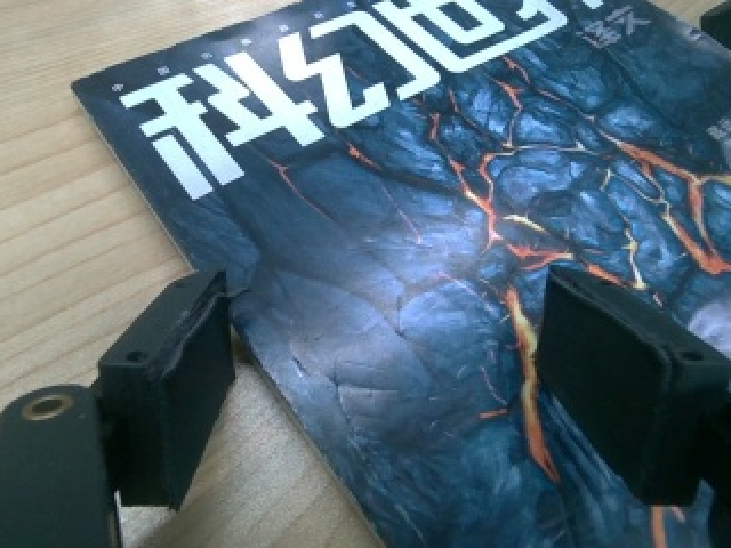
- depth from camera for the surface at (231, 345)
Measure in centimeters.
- 10.7 cm
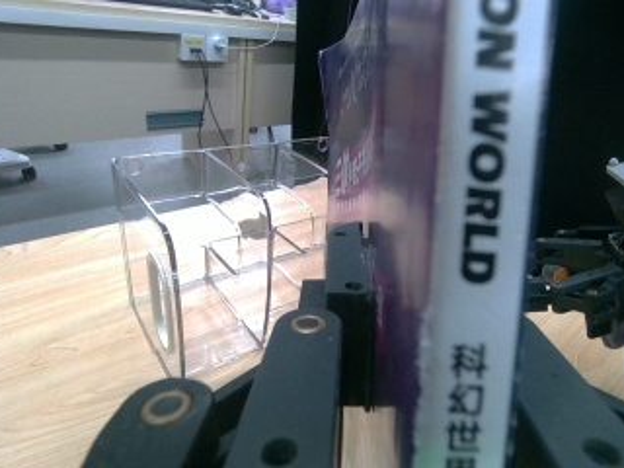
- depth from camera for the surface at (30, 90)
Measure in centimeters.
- 129.2 cm
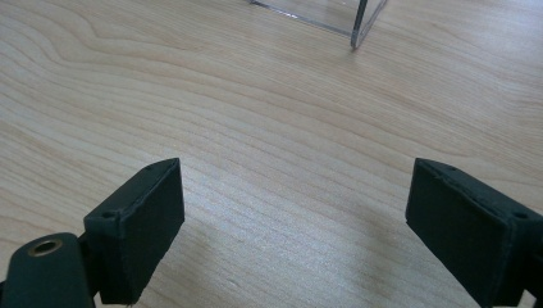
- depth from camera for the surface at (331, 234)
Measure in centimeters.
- 11.4 cm
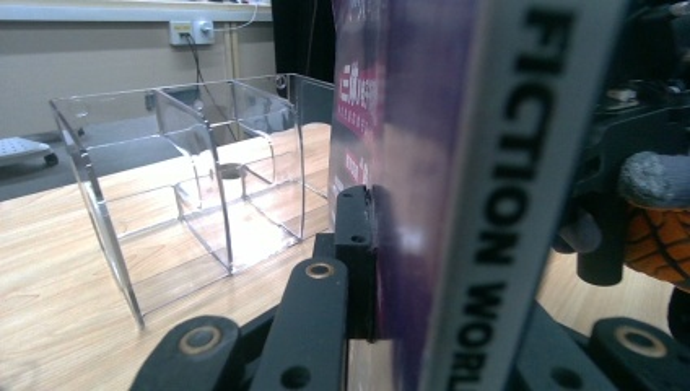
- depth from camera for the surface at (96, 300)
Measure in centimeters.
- 28.8 cm
